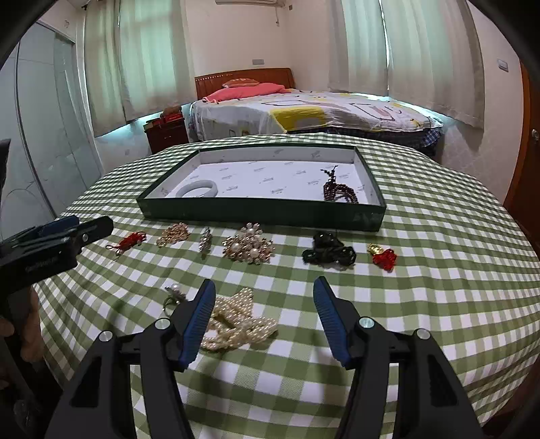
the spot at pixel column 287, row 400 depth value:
9.6 centimetres
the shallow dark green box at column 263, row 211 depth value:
22.6 centimetres
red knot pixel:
column 383, row 255
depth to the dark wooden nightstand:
190.5 centimetres
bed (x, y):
column 303, row 111
